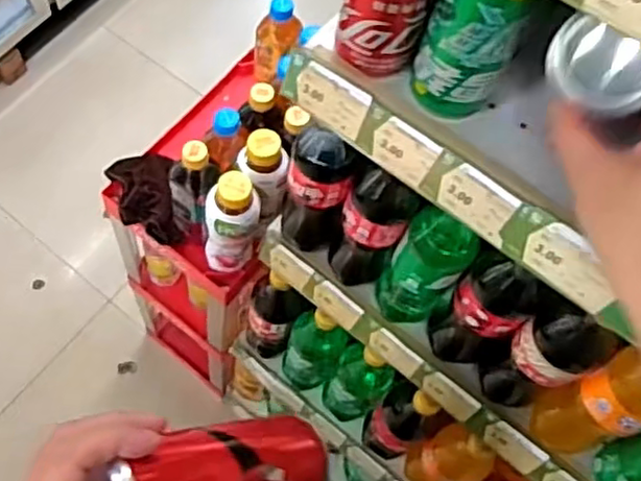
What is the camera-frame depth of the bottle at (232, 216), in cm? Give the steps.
Opposite edges: (231, 169), (231, 275)
True size across the view ≈ 13.2 cm
Apparent size = 275 − 169 = 106 px
Focal length ≈ 690 px
Distance from the camera = focal length × true size ÷ apparent size = 690 × 13.2 ÷ 106 = 85.9 cm
